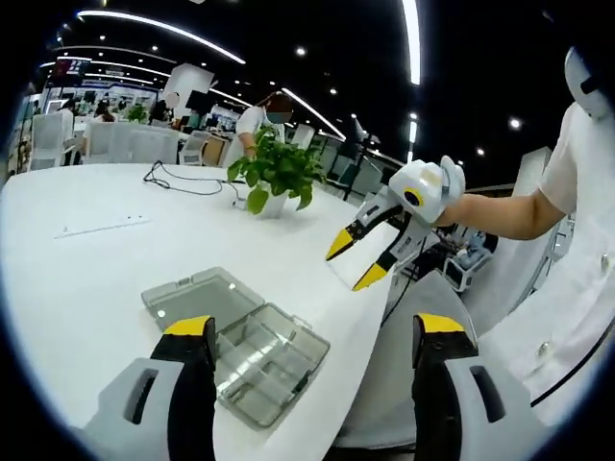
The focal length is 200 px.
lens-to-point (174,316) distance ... 205 mm
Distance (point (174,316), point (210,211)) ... 443 mm
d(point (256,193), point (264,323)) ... 457 mm
